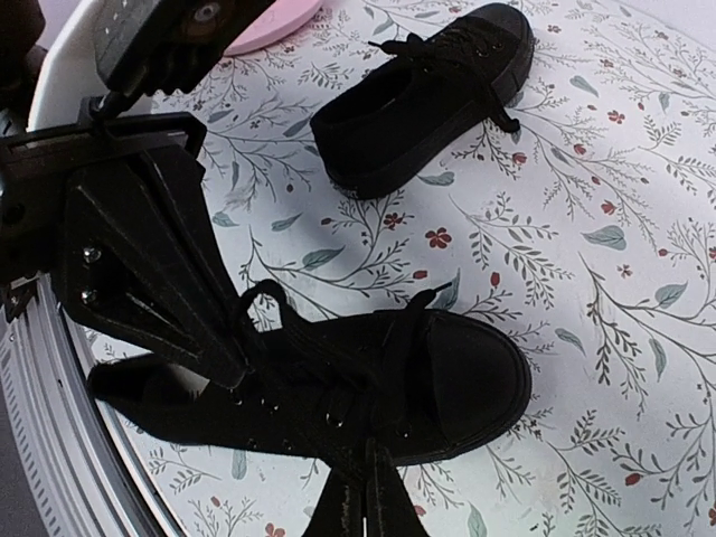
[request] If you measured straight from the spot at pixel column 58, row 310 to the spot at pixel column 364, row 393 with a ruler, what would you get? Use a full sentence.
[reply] Taking depth into account, the spot at pixel column 58, row 310 and the spot at pixel column 364, row 393 are 0.365 m apart.
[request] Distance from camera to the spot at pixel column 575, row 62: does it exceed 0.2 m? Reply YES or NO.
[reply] YES.
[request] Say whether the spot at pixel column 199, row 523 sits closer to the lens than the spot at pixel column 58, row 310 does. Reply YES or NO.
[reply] YES.
